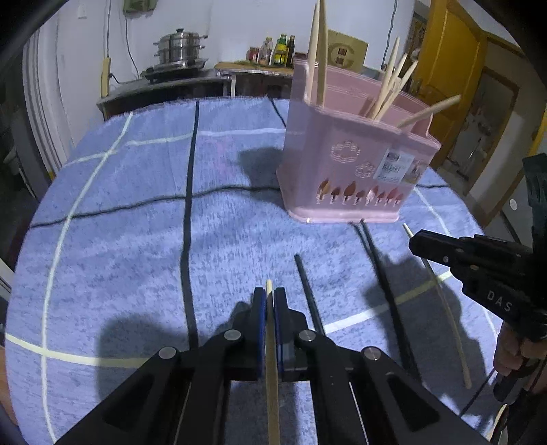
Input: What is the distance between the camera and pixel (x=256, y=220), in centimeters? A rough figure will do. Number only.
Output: 19
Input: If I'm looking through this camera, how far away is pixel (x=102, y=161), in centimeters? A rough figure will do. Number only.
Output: 23
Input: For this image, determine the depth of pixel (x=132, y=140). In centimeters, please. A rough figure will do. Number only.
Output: 27
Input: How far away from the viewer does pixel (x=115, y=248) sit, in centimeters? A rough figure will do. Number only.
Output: 15
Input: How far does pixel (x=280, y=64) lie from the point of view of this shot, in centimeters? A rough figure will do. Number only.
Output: 102
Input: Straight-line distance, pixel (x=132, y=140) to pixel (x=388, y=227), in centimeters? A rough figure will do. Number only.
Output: 41
